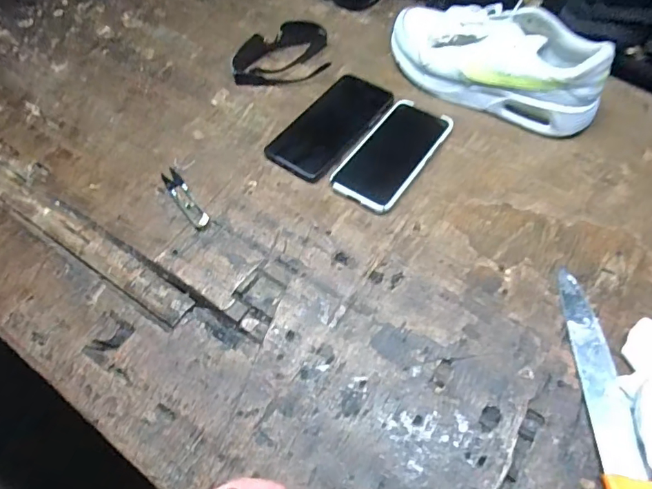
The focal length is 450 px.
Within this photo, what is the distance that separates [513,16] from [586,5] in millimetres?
129

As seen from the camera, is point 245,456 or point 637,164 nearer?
point 245,456

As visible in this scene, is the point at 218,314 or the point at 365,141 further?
the point at 365,141

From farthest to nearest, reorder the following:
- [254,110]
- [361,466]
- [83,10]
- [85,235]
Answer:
[83,10] > [254,110] > [85,235] > [361,466]

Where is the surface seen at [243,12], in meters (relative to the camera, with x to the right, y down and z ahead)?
(-0.130, -0.367, 0.707)

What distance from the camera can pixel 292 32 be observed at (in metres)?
0.63

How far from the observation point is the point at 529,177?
1.632 ft

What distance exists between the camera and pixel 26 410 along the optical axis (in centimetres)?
122.2

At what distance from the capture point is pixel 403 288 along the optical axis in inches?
16.98

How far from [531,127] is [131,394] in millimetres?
511

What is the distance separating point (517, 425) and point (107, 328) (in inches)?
14.79

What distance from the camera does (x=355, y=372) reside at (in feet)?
1.28

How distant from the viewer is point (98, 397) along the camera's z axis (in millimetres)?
392

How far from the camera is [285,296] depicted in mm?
436

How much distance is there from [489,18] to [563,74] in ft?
0.39

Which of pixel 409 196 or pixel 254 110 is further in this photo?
pixel 254 110

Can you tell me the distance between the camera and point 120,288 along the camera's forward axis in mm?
448

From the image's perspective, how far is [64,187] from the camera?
0.53 meters

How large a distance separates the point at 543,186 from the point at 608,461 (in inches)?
10.82

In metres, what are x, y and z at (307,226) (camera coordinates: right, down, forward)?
(-0.020, -0.020, 0.479)

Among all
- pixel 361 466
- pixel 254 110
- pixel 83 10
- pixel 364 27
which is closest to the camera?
pixel 361 466

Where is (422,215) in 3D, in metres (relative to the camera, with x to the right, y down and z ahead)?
(0.104, -0.031, 0.478)

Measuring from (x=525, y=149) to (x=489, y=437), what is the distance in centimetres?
32.5
